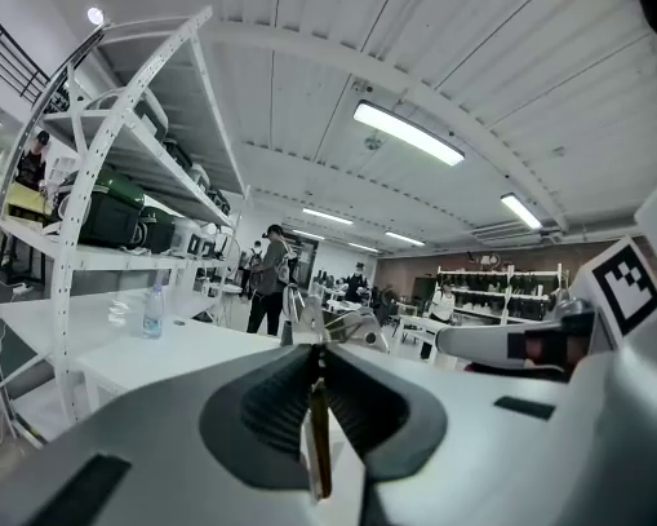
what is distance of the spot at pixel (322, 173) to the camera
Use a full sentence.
The scene depth at the spot at pixel (322, 173) is 3.1 metres.
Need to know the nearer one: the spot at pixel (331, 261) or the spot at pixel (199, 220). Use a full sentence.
Comparing the spot at pixel (331, 261) with the spot at pixel (199, 220), the nearer to the camera is the spot at pixel (199, 220).
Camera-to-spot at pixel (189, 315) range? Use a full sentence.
The camera sees the spot at pixel (189, 315) at a depth of 1.2 metres.
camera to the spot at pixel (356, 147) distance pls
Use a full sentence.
The spot at pixel (356, 147) has a depth from the camera of 2.3 metres.
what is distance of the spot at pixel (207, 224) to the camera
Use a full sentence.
The spot at pixel (207, 224) lies at roughly 2.0 metres from the camera.
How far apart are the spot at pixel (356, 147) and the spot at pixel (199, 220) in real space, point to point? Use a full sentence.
A straight line from the spot at pixel (356, 147) to the spot at pixel (199, 220) would be 2.1 metres long.
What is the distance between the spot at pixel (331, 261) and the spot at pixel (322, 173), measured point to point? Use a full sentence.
Between the spot at pixel (331, 261) and the spot at pixel (322, 173), the distance is 2.4 metres.
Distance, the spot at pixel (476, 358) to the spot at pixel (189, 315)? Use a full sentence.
The actual distance between the spot at pixel (476, 358) and the spot at pixel (189, 315) is close to 1.5 metres.
